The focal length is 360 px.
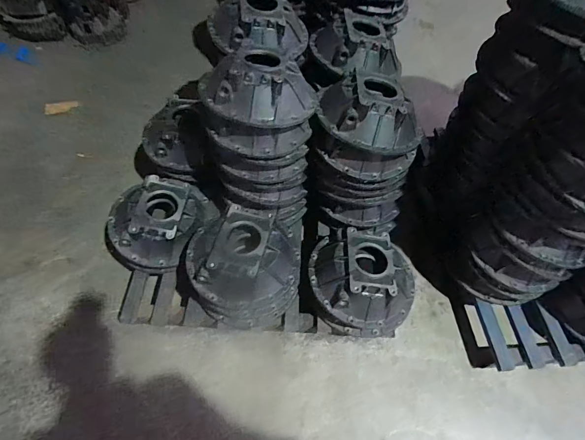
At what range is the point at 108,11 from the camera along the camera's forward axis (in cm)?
222.1

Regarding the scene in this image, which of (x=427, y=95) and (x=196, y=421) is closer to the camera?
(x=196, y=421)

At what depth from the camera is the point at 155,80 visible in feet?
8.61

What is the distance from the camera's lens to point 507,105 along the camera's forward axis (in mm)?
1131

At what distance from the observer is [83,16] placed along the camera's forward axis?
213.0 centimetres

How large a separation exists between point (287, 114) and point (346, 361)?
3.084ft

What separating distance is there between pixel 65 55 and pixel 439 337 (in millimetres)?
2650

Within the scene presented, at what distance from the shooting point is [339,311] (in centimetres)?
119.0

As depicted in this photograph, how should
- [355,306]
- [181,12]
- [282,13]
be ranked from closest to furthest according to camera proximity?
[355,306]
[282,13]
[181,12]

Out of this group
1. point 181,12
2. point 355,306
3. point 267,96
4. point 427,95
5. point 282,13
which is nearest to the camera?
point 267,96

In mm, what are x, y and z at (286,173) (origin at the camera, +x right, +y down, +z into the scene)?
(-20, -168, 1292)

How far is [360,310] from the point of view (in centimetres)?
117.6

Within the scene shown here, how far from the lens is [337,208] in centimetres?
140.4

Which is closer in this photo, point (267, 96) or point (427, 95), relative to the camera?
point (267, 96)

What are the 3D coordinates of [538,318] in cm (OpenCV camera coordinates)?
(88.9, 35.6, 129.0)

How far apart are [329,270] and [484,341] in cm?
68.1

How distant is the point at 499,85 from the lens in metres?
1.13

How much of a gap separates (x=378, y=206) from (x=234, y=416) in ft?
3.00

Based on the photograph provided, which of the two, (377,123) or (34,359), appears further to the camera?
(34,359)

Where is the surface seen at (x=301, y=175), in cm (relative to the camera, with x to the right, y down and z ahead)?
(3.3, -16.8, 136.0)

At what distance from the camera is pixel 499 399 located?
127.1cm

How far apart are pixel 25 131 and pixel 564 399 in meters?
2.69

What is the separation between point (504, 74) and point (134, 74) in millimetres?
2342
